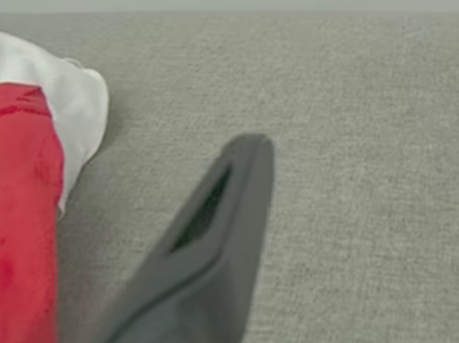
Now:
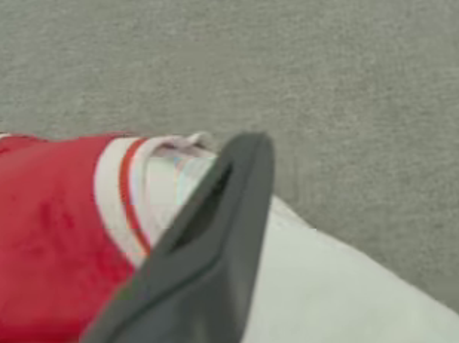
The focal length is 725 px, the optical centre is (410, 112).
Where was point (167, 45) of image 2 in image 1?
[442, 135]
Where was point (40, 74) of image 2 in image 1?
[321, 137]
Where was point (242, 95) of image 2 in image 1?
out of view
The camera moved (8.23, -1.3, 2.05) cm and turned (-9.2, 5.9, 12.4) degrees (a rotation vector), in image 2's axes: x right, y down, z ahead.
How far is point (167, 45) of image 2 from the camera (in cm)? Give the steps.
Same point in image 1: (442, 135)
Lens distortion: small
With the camera's turn undone = (442, 135) rotated by (9.2, -5.9, -12.4) degrees = (359, 19)
Shift in x = 359 − 167 = 192 px
Pixels from centre = 359 − 410 = -51 px
Depth = (focal length × move right − pixels from centre × move ahead) / shift = (725 × 8.23 − (-51) × 2.05) / 192 = (5966.75 − (-104.55)) / 192 = 6071.3 / 192 = 31.6 cm
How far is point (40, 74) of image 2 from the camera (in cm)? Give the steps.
Same point in image 1: (321, 137)
Lens distortion: small
With the camera's turn undone = (321, 137) rotated by (9.2, -5.9, -12.4) degrees = (239, 48)
Shift in x = 239 − 40 = 199 px
Pixels from centre = 239 − 410 = -171 px
Depth = (focal length × move right − pixels from centre × move ahead) / shift = (725 × 8.23 − (-171) × 2.05) / 199 = (5966.75 − (-350.55)) / 199 = 6317.3 / 199 = 31.7 cm
